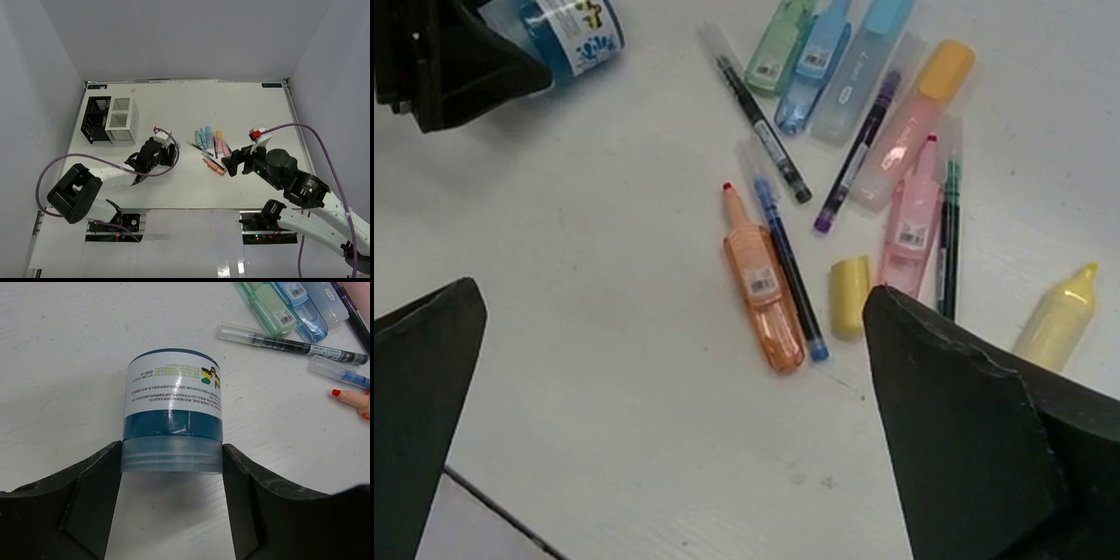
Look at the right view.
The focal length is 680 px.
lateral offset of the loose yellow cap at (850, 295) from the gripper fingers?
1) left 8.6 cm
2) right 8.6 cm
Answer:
2)
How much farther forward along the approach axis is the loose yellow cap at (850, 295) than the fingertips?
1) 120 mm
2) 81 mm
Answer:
1)
